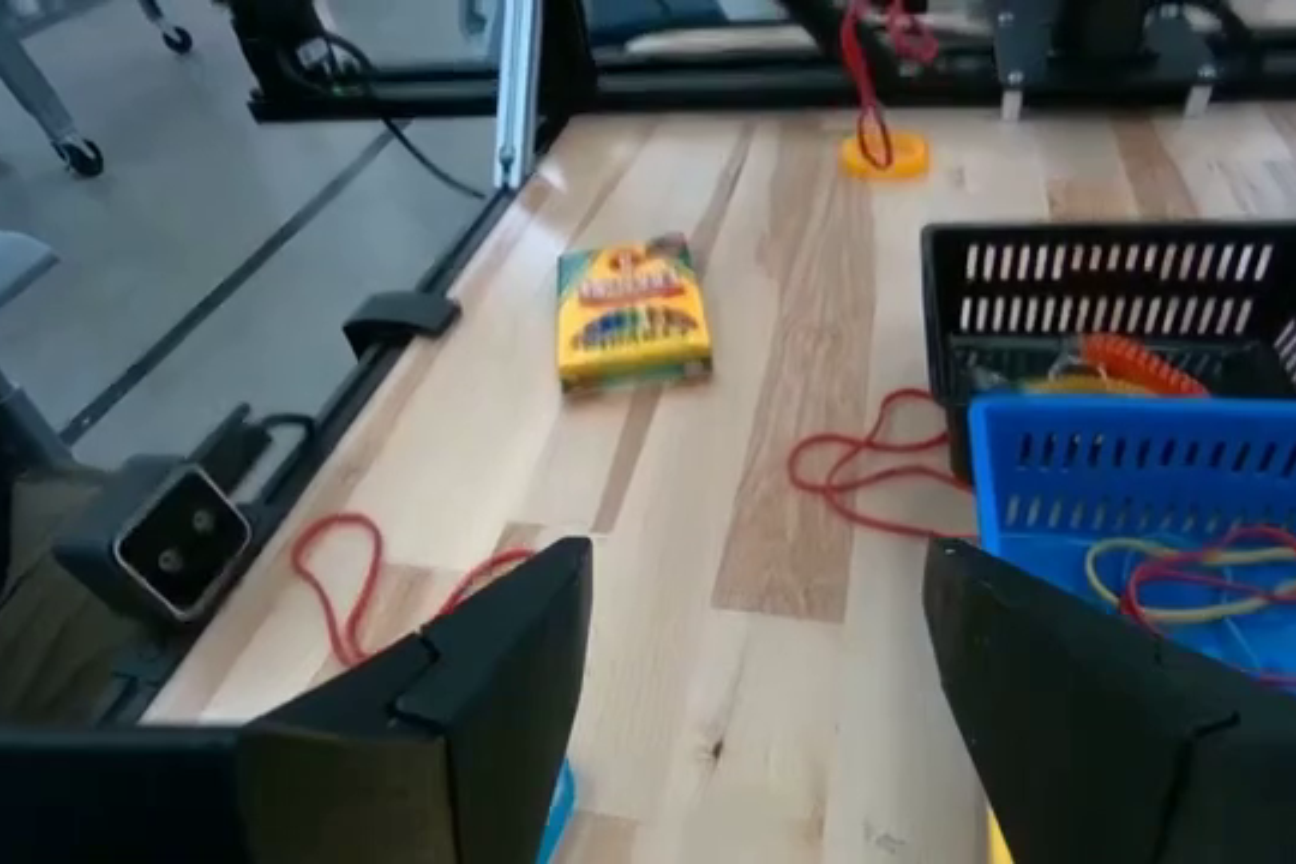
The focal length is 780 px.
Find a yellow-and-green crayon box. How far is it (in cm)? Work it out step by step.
Location: (632, 334)
Edge pixels: (557, 320), (702, 303)
Size in pixels = √((702 − 557)² + (320 − 303)²) = 146 px
True size ≈ 7.2 cm
Distance from the camera = focal length × true size ÷ size in pixels = 780 × 7.2 ÷ 146 = 38.5 cm
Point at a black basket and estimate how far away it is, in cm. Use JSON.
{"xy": [1263, 303], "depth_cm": 31.4}
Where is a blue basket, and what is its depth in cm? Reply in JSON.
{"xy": [1167, 469], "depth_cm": 25.0}
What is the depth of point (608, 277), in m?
0.41
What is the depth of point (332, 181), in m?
2.52
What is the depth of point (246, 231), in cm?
234.8
